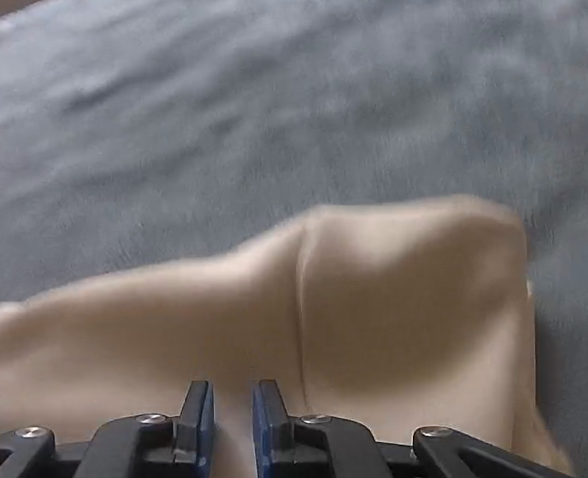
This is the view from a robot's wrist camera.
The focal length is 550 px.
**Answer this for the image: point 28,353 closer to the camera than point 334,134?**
Yes

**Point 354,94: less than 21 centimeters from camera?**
No

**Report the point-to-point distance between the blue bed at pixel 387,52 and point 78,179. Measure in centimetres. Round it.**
24

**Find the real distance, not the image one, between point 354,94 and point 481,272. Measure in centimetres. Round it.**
21

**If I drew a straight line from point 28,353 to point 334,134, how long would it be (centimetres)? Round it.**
22

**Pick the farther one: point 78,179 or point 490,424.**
point 78,179

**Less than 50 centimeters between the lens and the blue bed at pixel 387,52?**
Yes

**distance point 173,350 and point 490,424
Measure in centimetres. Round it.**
9

